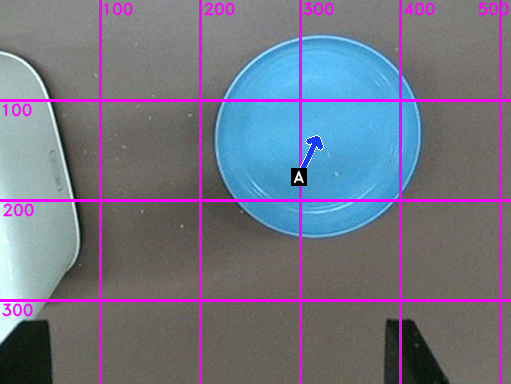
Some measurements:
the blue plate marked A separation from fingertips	15.8 inches
